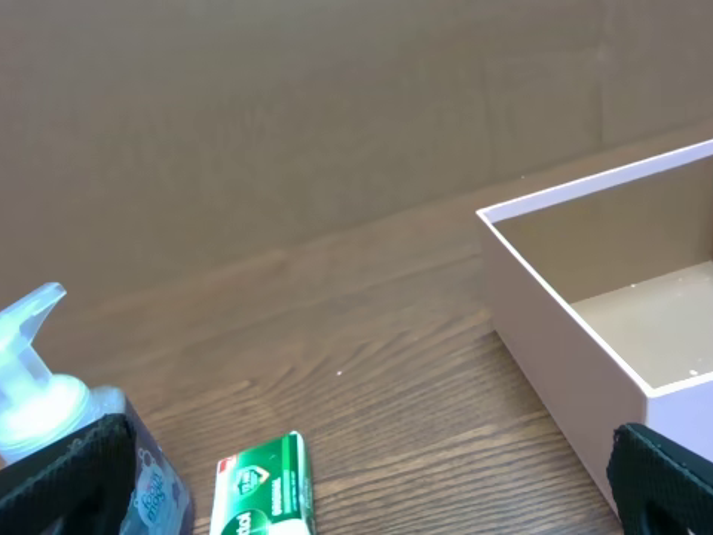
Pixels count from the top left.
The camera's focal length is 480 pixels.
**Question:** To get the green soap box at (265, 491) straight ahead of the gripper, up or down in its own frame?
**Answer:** You'd move down.

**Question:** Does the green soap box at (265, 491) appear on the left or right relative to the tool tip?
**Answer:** From what I can see, left.

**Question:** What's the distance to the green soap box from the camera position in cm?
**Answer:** Close to 26.8 cm.

